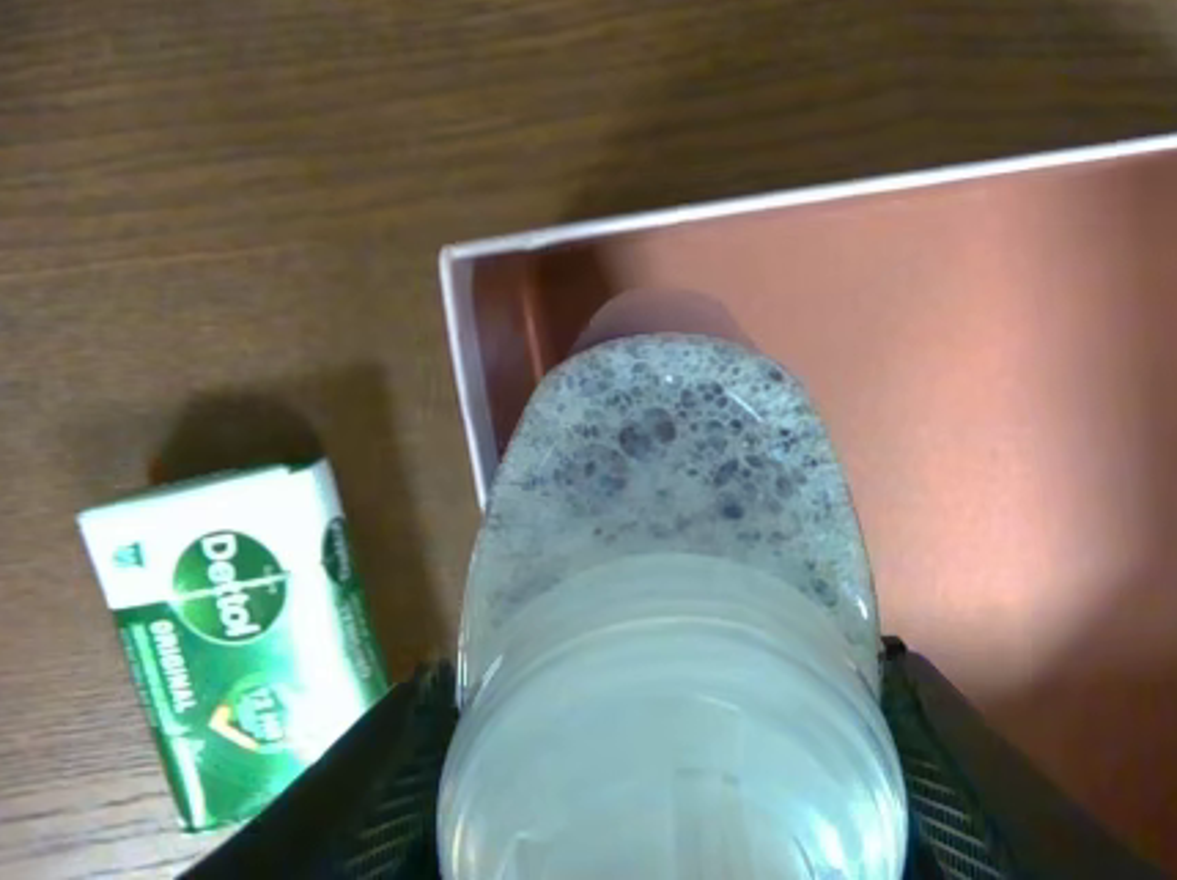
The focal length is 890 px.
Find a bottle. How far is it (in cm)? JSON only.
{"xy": [670, 577], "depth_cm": 8.2}
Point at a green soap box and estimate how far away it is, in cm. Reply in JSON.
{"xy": [240, 634], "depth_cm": 21.2}
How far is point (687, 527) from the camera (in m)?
0.088
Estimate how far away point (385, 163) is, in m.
0.223
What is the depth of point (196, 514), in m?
0.209
